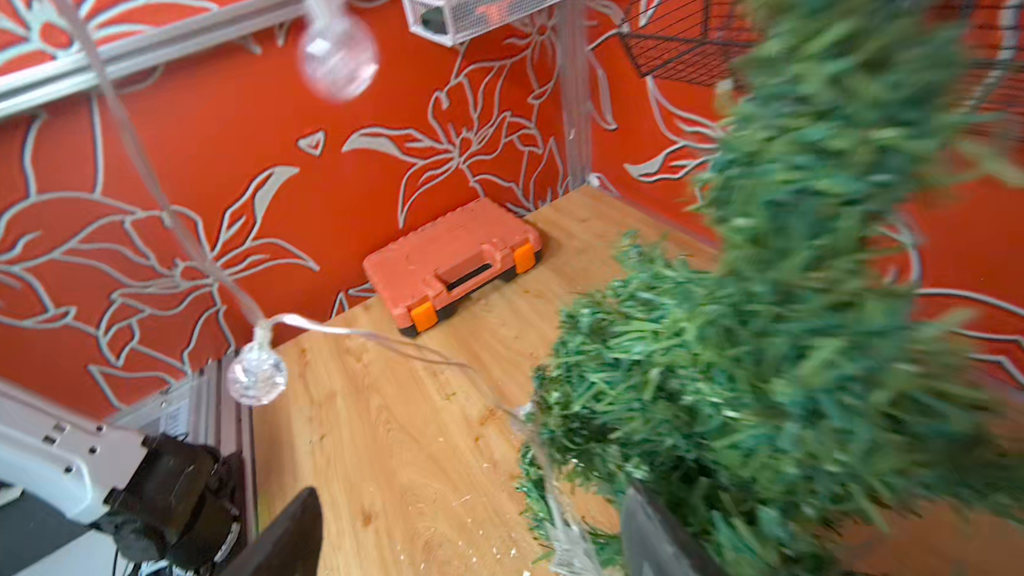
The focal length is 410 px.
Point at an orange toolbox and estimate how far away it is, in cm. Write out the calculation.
Location: (476, 245)
Edges: (383, 301), (521, 219)
Apparent size = √((521 - 383)² + (301 - 219)²) = 161 px
True size ≈ 26.5 cm
Depth = focal length × true size / apparent size = 410 × 26.5 / 161 = 67.5 cm
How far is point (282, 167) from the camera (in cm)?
61.7
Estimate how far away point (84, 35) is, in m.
0.456
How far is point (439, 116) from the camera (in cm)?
69.7
